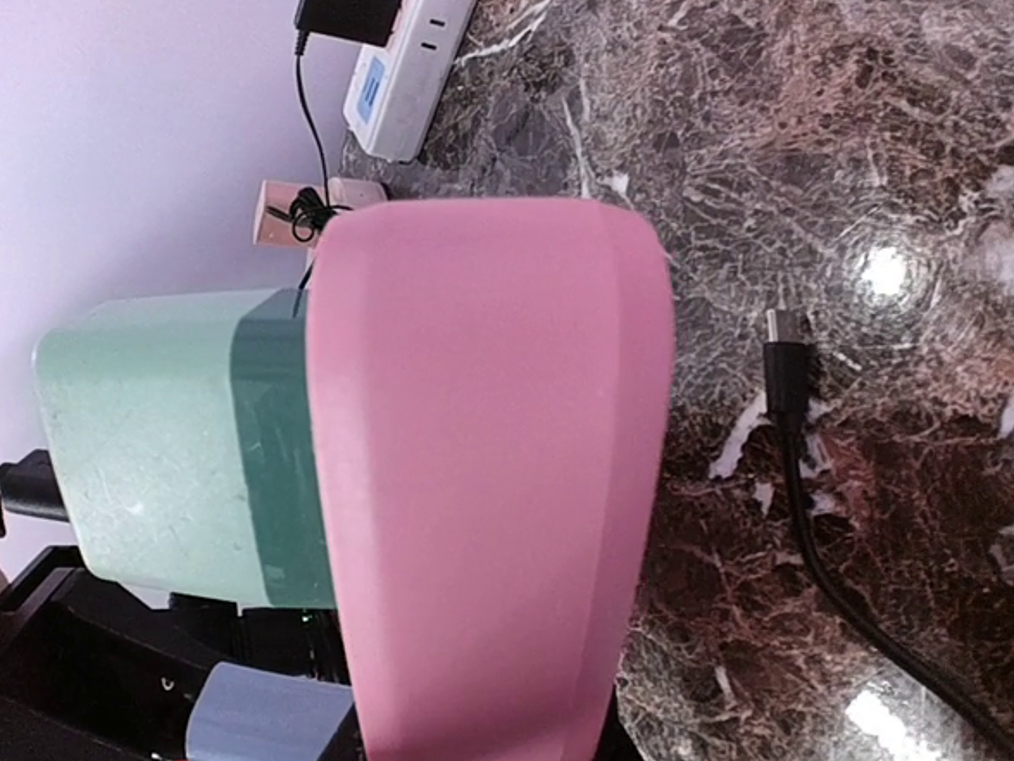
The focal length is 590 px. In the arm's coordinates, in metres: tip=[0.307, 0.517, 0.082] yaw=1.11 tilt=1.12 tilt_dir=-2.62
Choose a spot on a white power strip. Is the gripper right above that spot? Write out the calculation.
White power strip: pixel (397, 81)
Going straight down, the gripper lands at: (726, 634)
Error right in the image ≈ -0.150 m
Error up in the image ≈ 0.227 m
Image right, in the arm's axes = (cos(yaw), sin(yaw)) = (cos(1.11), sin(1.11)) = (0.445, 0.896)
Image up, in the arm's axes = (-sin(yaw), cos(yaw)) = (-0.896, 0.445)
Move = error right × image right + error up × image up = -0.150 × (0.445, 0.896) + 0.227 × (-0.896, 0.445) = (-0.270, -0.033) m
Goal = tip + move = (0.307, 0.517) + (-0.270, -0.033) = (0.037, 0.484) m
Distance to move = √((-0.270)² + (-0.033)²) = 0.272 m
Lined up (within 0.02 m)? 0.272 ≥ 0.02, so no
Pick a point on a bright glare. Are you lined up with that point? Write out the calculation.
Bright glare: pixel (883, 271)
Going straight down, the gripper lands at: (726, 634)
Error right in the image ≈ 0.044 m
Error up in the image ≈ 0.079 m
Image right, in the arm's axes = (cos(yaw), sin(yaw)) = (cos(1.11), sin(1.11)) = (0.445, 0.896)
Image up, in the arm's axes = (-sin(yaw), cos(yaw)) = (-0.896, 0.445)
Move = error right × image right + error up × image up = 0.044 × (0.445, 0.896) + 0.079 × (-0.896, 0.445) = (-0.051, 0.075) m
Goal = tip + move = (0.307, 0.517) + (-0.051, 0.075) = (0.256, 0.592) m
Distance to move = √((-0.051)² + 0.075²) = 0.091 m
Lined up (within 0.02 m)? 0.091 ≥ 0.02, so no
